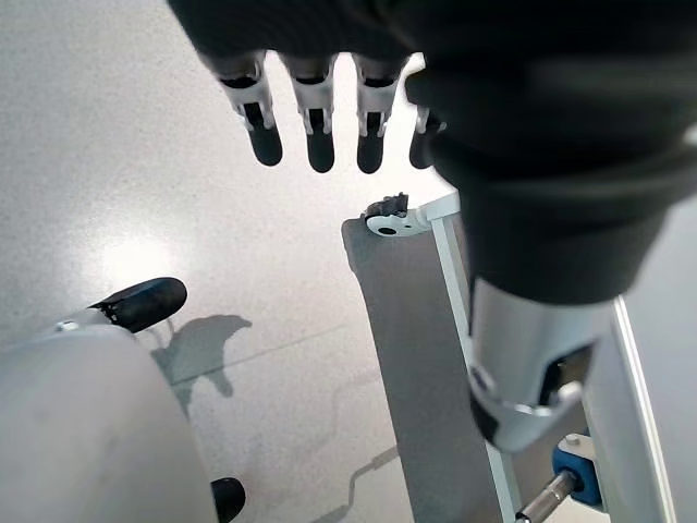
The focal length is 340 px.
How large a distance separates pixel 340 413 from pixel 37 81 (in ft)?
2.641

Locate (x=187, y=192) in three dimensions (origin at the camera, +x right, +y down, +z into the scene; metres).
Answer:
(-0.314, -0.166, 0.639)

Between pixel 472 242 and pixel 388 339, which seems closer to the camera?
pixel 472 242

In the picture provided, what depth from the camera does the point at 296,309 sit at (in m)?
0.706

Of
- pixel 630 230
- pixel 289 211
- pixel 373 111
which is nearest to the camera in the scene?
pixel 630 230

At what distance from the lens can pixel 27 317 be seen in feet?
1.709

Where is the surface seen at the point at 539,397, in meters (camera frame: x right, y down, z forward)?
(0.046, 0.029, 0.085)

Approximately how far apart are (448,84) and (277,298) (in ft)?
2.165

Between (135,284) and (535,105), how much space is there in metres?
0.671

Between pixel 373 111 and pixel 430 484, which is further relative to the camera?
pixel 430 484

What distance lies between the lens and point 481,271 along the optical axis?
0.073 m

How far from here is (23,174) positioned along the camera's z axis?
53.6cm

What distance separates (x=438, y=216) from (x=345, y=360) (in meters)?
0.364

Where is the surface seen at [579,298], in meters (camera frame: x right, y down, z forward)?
(0.044, 0.003, 0.067)

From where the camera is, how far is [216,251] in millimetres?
648

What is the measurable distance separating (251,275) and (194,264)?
0.102 metres

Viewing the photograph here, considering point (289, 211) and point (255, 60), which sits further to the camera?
point (289, 211)

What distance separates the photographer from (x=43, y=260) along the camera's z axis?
0.537 m

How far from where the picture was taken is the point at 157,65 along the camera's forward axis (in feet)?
2.128

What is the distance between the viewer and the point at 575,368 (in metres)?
0.082

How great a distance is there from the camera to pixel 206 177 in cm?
65.8

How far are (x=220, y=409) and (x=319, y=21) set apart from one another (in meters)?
0.664

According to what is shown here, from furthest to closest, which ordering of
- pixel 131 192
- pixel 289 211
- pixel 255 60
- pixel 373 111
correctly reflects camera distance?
1. pixel 289 211
2. pixel 131 192
3. pixel 373 111
4. pixel 255 60
